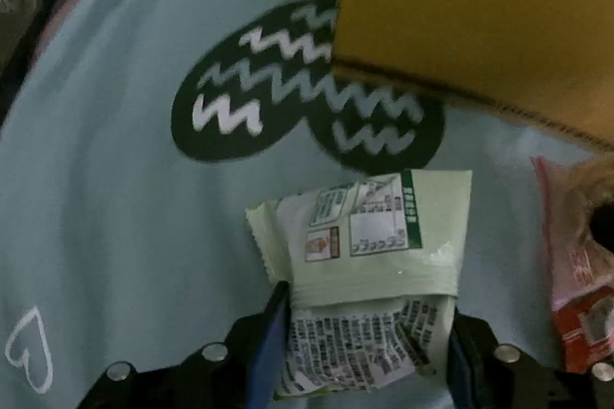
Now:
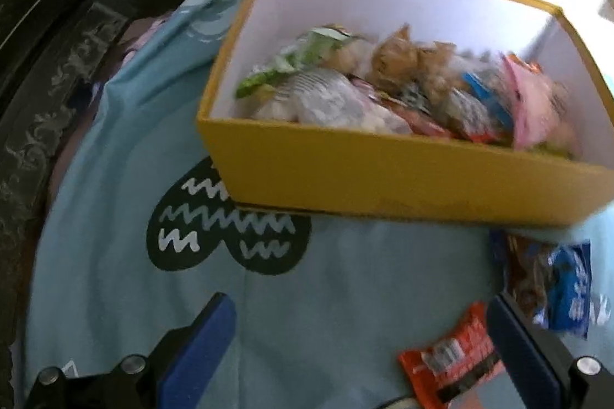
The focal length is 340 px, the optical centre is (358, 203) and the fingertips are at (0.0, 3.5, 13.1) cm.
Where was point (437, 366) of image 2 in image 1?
[598, 333]
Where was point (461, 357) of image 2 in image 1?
out of view
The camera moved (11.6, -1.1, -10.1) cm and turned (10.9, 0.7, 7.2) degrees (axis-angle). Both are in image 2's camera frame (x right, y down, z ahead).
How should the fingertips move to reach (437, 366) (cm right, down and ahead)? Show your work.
Same point in image 1: (598, 333)
Lens distortion: too large to triangulate
Depth by eye ≈ 22.5 cm
Right of the camera ≈ 5.8 cm
Down from the camera ≈ 12.0 cm
From the fingertips = (right, down, depth) − fingertips = (5.8, 12.0, 22.5) − (0.0, 3.5, 13.1) = (5.8, 8.5, 9.4) cm
Is that point where the fingertips would close? no
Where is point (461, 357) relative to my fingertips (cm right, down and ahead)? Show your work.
Same point in image 1: out of view, so can't triangulate
Depth by eye ≈ 22.7 cm
Right of the camera ≈ 7.7 cm
Down from the camera ≈ 11.5 cm
From the fingertips = (right, down, depth) − fingertips = (7.7, 11.5, 22.7) − (0.0, 3.5, 13.1) = (7.7, 8.0, 9.6) cm
Is that point where the fingertips would close? no
